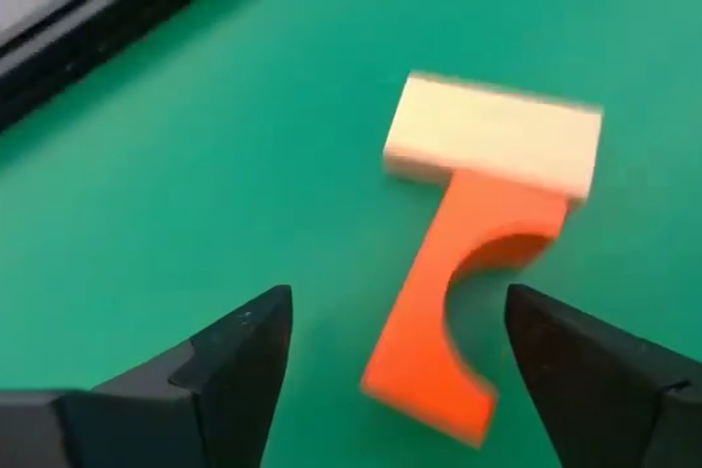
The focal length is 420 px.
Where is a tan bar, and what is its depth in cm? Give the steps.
Pixel: (493, 133)
Opposite edges: (392, 121), (596, 158)
Apparent span = √((596 - 392)² + (158 - 121)²) = 207 px
Actual span ≈ 5.5 cm
Distance from the camera = focal length × actual span / apparent span = 420 × 5.5 / 207 = 11.2 cm
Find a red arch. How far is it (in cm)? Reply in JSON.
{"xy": [424, 306], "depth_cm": 9.5}
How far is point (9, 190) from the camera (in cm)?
15.0
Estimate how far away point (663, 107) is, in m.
0.133
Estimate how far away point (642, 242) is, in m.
0.121
